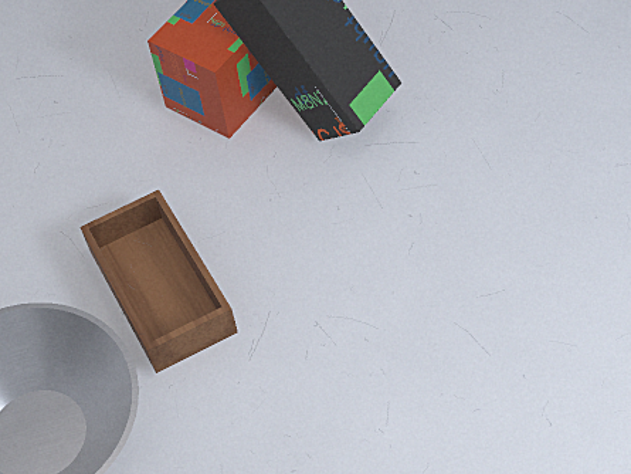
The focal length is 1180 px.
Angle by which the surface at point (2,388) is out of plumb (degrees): 47
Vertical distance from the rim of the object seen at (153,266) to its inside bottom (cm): 1.9
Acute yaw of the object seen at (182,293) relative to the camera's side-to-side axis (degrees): 61
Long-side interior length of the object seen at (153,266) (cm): 8.2
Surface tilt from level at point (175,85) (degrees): 90
